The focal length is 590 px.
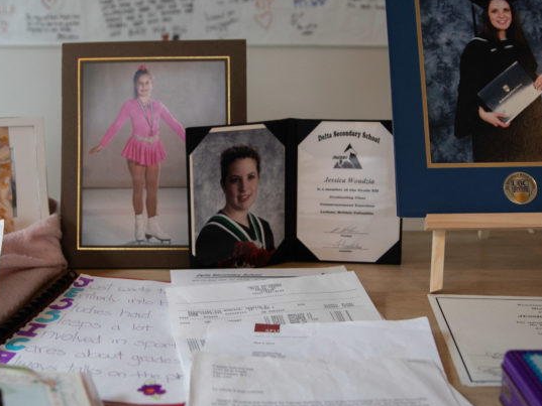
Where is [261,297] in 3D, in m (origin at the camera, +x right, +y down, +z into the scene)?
(-0.01, 0.14, 0.88)

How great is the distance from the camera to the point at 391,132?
3.47ft

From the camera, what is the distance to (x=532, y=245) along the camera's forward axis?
3.97 feet

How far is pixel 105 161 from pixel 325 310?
48 centimetres

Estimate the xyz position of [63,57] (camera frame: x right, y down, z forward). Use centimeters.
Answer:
(-37, -26, 106)

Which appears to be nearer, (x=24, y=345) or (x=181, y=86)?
(x=24, y=345)

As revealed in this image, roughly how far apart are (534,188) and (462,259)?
24 cm

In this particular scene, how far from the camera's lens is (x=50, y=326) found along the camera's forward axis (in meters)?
0.82

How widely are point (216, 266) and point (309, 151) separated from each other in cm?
26

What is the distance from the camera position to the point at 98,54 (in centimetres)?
105

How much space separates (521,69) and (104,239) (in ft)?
2.49

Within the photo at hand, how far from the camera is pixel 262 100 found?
5.12 ft

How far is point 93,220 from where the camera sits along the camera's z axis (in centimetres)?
105

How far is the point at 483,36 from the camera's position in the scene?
0.95m

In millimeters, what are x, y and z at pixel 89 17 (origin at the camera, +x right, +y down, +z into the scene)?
(-473, -484, 1532)

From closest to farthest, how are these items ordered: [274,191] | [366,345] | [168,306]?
1. [366,345]
2. [168,306]
3. [274,191]

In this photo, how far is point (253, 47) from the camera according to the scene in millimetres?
1536

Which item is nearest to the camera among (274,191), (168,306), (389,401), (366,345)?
(389,401)

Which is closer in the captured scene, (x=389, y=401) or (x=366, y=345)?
(x=389, y=401)

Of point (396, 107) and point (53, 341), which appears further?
point (396, 107)

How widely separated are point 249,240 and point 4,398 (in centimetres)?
56

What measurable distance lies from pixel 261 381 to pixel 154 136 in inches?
21.6

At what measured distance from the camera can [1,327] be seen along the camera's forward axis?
0.79m
